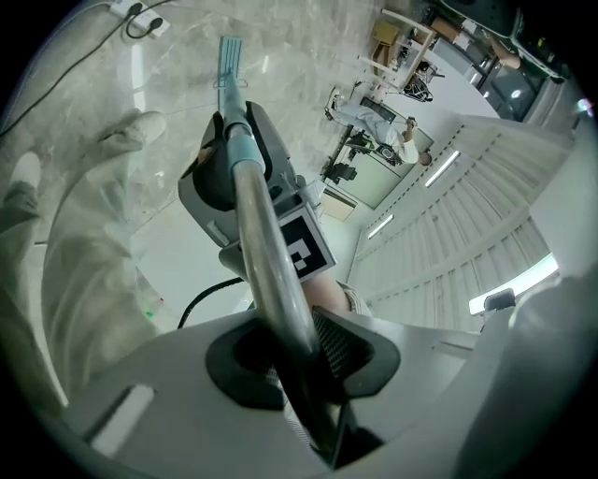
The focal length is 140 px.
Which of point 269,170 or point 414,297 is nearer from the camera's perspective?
point 269,170

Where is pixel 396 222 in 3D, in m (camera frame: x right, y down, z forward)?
(2.976, -0.504, 3.800)

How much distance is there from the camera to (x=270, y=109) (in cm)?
74.5

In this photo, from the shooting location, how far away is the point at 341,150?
4014mm

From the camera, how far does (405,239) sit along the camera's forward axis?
308.3 cm

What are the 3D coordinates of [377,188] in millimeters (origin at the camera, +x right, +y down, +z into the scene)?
(3017, -1925, 4835)

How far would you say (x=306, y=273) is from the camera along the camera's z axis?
106 mm

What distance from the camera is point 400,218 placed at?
368.5cm

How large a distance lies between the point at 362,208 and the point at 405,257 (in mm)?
3170

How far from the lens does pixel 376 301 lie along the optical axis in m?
2.873

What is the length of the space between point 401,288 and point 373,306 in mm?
847

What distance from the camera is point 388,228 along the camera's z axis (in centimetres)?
403.7

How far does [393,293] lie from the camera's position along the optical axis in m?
2.488

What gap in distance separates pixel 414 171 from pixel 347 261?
4026mm

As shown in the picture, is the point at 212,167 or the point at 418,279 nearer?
the point at 212,167

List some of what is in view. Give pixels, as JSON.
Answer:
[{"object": "handle", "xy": [267, 261]}]

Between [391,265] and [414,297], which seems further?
[391,265]

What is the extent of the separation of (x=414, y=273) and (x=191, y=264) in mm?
3282
